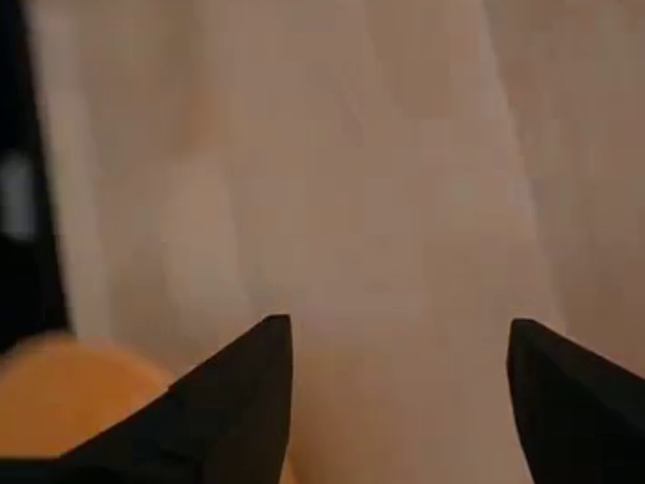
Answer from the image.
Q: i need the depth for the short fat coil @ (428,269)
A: Not in this picture
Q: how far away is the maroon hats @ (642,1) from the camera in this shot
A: No maroon hats in this image
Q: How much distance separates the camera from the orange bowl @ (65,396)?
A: Around 23.8 cm
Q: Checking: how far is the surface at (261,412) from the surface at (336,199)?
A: Around 16.2 cm
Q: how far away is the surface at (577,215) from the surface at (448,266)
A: Around 4.7 cm
